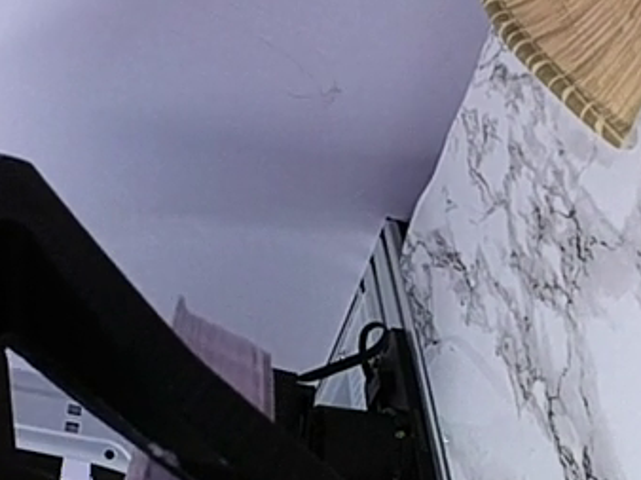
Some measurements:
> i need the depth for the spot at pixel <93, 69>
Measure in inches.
18.6 inches
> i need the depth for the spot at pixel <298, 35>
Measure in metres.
0.468 metres
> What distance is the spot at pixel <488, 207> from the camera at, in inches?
15.0 inches
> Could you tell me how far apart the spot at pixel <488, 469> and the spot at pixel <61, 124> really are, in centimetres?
41.0 centimetres
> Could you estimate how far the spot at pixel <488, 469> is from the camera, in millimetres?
316 millimetres
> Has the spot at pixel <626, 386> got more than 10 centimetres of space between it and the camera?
yep
